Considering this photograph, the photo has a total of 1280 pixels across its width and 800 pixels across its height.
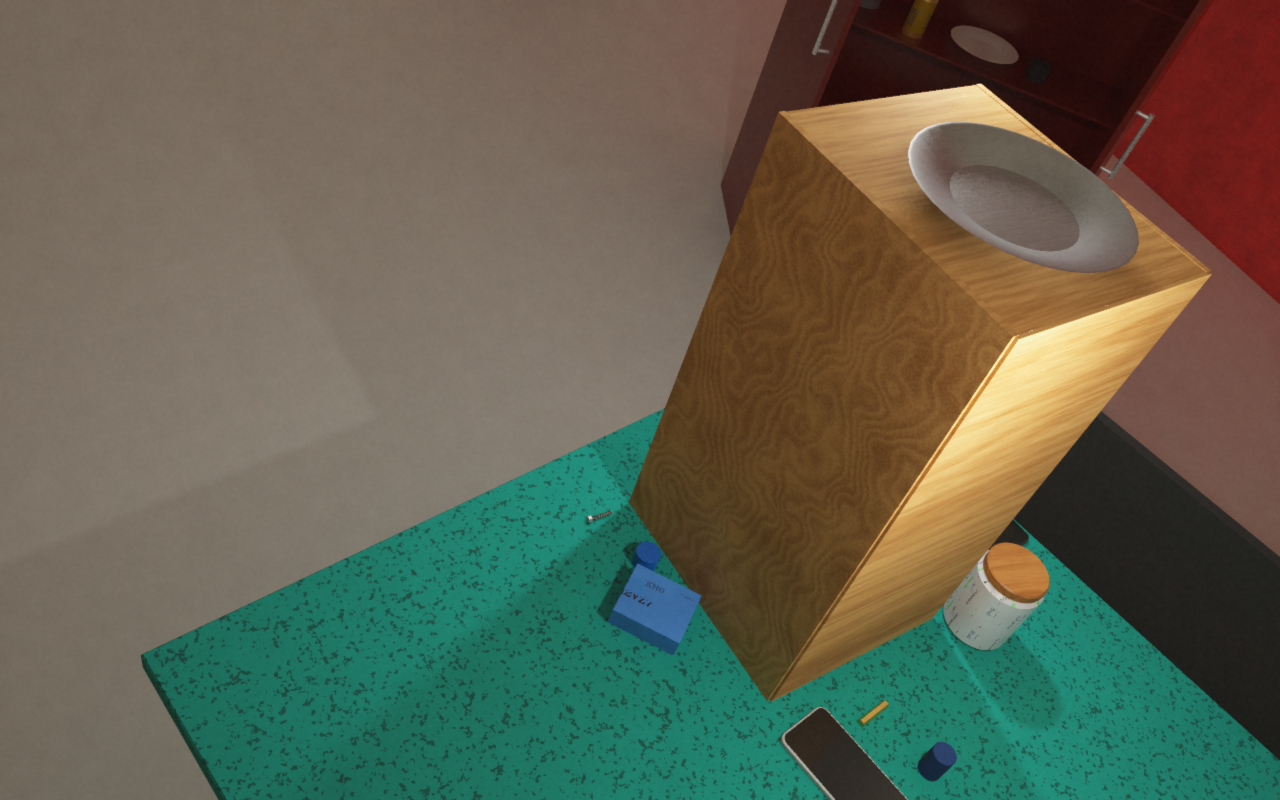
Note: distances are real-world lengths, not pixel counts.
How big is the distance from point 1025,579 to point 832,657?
10.30 inches

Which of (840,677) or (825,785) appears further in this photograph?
(840,677)

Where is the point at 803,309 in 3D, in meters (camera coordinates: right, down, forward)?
(0.155, -0.086, 1.011)

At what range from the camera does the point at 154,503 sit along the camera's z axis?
1.946m

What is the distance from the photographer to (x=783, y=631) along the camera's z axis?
116.7 centimetres

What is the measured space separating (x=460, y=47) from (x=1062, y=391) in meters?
2.724

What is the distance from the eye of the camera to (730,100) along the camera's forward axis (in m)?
3.480

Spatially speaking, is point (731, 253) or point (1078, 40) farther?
point (1078, 40)

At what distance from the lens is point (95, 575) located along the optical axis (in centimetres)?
182.3

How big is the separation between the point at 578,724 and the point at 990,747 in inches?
19.49

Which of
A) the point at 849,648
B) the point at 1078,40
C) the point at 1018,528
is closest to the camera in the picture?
the point at 849,648

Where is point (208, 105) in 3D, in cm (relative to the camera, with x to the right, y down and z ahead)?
(-112.6, -76.9, 278.9)

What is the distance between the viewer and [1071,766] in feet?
4.163

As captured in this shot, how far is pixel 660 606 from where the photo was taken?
124.7 centimetres

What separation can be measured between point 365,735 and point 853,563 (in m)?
0.522

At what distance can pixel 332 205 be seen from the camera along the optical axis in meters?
2.636

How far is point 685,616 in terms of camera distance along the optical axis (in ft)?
4.088

